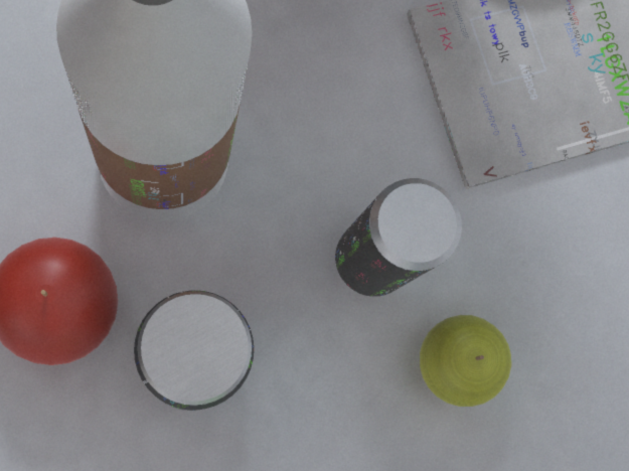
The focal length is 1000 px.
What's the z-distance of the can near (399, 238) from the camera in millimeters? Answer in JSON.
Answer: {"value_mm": 553}
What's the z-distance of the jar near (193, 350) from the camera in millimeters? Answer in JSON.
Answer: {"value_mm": 545}
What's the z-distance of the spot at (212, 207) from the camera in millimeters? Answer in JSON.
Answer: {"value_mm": 678}
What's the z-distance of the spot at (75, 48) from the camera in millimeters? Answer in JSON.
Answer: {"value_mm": 433}
